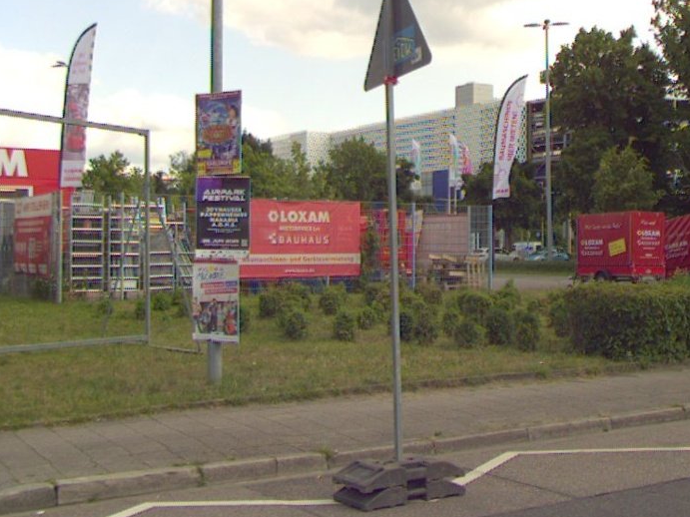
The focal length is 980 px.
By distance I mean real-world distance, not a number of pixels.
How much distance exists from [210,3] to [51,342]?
17.4 ft

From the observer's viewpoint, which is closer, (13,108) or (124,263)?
(13,108)

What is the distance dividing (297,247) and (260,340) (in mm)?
9819

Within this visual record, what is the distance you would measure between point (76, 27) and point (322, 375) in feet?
40.8

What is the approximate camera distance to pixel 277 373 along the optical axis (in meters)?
10.1

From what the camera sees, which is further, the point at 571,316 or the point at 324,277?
the point at 324,277

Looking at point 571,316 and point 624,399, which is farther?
point 571,316

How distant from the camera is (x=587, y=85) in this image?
7424 centimetres

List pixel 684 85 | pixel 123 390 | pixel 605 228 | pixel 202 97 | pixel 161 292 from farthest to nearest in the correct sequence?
1. pixel 684 85
2. pixel 605 228
3. pixel 161 292
4. pixel 202 97
5. pixel 123 390

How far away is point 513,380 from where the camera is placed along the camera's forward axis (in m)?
10.5

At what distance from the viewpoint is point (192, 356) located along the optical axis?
1194 cm

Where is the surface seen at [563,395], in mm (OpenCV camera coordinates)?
(2175, 1308, 9735)

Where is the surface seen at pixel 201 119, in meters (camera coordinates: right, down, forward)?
(-1.53, -1.42, 10.42)

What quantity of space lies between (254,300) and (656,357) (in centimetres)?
837

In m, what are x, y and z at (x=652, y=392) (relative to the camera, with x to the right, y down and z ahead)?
(3.09, 1.30, 9.83)

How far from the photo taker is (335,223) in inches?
938

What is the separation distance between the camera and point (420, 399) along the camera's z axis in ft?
31.0

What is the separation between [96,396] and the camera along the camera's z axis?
915cm

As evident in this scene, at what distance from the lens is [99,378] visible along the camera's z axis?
986cm

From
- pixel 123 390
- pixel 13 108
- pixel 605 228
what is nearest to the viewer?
pixel 123 390

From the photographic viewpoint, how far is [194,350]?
41.0 feet

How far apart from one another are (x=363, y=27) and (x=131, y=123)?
8.05m

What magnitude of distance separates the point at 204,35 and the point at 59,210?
40.7 ft
